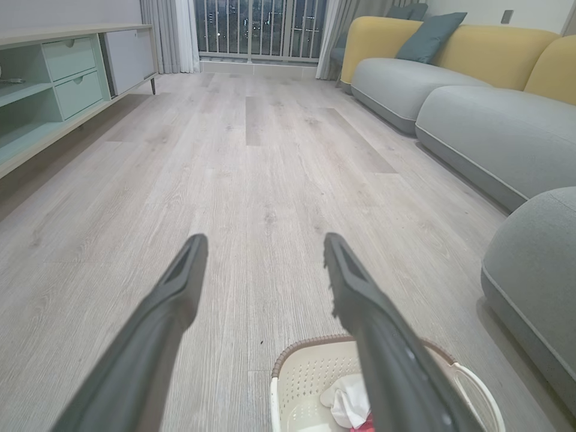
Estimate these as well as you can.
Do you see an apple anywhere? nope
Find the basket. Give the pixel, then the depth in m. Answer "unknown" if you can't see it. column 306, row 375, 0.5 m
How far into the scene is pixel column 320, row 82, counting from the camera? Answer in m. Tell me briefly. The camera is 3.5 m from pixel column 320, row 82.
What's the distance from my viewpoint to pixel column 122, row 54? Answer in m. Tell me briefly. Pixel column 122, row 54 sits about 1.6 m away.
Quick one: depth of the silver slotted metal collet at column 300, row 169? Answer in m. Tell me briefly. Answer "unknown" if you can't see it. unknown
